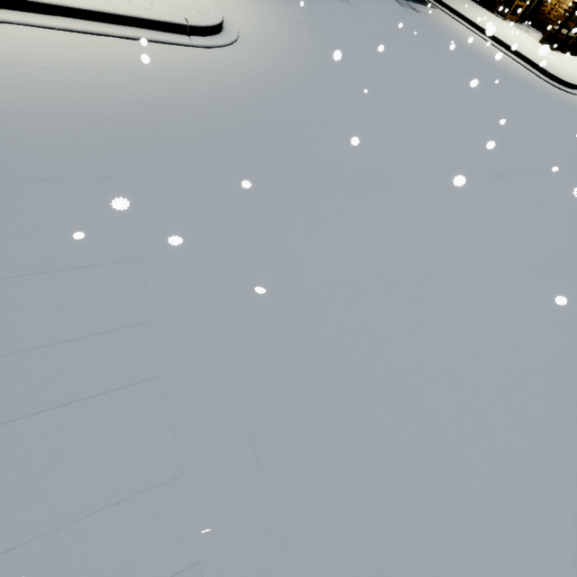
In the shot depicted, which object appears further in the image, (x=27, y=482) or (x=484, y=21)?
(x=484, y=21)

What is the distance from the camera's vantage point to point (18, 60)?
4699 mm

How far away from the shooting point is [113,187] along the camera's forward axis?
12.3ft

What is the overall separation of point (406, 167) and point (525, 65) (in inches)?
569

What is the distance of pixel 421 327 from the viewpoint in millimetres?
3744

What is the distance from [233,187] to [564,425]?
5.30 metres

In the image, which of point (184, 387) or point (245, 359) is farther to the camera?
point (245, 359)

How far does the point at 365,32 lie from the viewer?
34.3 feet

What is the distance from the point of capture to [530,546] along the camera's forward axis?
8.80 ft

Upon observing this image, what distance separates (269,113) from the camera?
18.8 ft

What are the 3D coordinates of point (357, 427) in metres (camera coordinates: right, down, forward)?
(0.69, 1.39, 2.87)

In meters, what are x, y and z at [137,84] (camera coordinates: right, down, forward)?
(-2.69, -3.64, 5.15)

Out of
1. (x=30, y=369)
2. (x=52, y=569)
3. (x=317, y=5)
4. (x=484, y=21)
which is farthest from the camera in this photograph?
(x=484, y=21)

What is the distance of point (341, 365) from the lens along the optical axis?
10.5ft

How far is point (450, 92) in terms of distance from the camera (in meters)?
9.16

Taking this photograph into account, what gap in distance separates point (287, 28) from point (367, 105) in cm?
416

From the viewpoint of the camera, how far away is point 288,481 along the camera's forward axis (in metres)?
2.50

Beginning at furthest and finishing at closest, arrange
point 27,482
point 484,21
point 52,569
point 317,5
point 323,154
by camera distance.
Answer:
1. point 484,21
2. point 317,5
3. point 323,154
4. point 27,482
5. point 52,569

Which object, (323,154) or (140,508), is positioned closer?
(140,508)

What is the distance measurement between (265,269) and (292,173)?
2.09m

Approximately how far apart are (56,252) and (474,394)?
16.3 feet

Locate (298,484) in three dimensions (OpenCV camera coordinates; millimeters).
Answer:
(90, 1702, 2504)

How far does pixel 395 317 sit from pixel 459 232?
2560 millimetres
